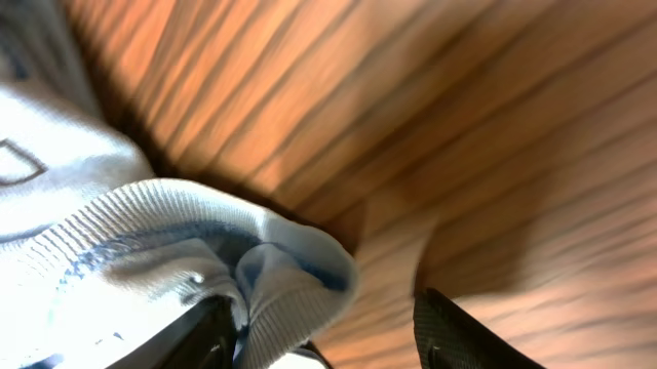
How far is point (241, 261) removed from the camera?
0.10 meters

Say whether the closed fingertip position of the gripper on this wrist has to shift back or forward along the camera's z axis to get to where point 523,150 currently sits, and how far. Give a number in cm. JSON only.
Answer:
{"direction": "back", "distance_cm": 1.8}

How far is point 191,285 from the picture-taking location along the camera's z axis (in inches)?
3.48

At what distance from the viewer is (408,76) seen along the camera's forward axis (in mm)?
79

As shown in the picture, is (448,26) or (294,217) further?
(294,217)

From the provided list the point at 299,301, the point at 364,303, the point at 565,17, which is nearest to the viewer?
the point at 565,17

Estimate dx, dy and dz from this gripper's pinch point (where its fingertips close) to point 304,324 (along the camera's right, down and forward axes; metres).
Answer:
(-0.005, 0.002, -0.008)

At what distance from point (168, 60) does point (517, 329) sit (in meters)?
0.13

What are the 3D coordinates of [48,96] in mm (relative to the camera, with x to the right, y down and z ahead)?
(-75, -24, 90)

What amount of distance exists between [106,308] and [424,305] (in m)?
0.09

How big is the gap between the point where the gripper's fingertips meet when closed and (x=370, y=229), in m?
0.03

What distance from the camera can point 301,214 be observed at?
0.10 metres

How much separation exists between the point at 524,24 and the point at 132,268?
11.0 cm

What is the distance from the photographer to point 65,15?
0.325ft

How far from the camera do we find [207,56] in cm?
9.5

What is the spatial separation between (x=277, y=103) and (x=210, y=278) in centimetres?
5.2

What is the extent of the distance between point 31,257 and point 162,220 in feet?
0.11

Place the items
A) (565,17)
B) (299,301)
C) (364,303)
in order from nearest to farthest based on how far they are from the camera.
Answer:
(565,17)
(299,301)
(364,303)

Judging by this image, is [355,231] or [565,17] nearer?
[565,17]

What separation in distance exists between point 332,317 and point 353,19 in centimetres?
7.6

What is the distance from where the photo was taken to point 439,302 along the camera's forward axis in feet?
0.26

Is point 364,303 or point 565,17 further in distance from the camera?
point 364,303

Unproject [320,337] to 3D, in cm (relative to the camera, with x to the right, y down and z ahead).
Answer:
(-0.2, 5.6, 12.1)

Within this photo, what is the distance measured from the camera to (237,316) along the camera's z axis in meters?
0.09

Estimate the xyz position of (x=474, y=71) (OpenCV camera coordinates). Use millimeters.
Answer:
(33, -25, 74)

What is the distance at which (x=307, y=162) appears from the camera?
9.7cm

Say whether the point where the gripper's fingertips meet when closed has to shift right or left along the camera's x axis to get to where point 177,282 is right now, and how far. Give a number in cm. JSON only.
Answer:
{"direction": "left", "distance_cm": 3.9}
